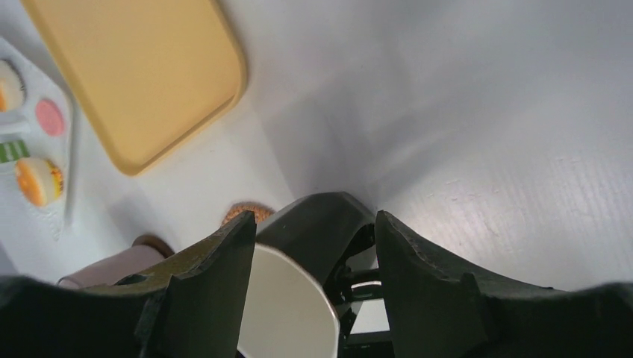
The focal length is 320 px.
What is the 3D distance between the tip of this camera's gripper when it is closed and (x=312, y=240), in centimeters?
2.7

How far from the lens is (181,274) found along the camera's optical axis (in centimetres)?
7.6

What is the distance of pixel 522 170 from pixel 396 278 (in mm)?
132

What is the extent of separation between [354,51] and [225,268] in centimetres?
16.9

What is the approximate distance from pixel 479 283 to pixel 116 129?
39.0cm

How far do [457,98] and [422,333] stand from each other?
15.4cm

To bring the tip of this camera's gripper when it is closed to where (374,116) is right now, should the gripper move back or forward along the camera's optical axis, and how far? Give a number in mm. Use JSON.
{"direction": "forward", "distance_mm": 72}

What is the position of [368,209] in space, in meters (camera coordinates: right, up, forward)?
(0.037, -0.023, 0.246)

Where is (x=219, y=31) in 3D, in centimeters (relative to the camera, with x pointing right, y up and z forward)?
(-7.8, 11.6, 25.2)

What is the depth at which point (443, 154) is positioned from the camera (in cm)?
20.9

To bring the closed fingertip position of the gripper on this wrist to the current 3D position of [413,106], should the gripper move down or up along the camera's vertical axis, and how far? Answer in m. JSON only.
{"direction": "up", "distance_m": 0.064}

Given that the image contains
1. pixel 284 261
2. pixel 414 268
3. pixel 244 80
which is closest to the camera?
pixel 414 268

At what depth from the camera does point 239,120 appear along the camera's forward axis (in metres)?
0.273

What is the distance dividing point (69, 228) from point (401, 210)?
502 mm

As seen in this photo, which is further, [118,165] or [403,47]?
[118,165]

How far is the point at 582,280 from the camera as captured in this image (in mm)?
196

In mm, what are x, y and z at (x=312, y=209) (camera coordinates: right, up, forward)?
(-4, -20, 209)

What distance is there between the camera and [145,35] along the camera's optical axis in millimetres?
288

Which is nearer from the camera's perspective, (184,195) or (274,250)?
(274,250)

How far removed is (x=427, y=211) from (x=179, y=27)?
9.78 inches

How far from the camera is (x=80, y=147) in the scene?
1.297 ft

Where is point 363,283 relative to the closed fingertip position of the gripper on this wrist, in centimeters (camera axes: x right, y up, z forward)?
(2.4, -3.5, 1.1)

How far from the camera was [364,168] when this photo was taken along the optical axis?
0.237 meters

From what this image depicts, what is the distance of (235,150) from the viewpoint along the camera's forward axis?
286 millimetres

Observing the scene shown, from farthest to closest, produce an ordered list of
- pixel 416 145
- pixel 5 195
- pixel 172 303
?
pixel 5 195, pixel 416 145, pixel 172 303

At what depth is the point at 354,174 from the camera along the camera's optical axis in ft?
0.794

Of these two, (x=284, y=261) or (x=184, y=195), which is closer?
(x=284, y=261)
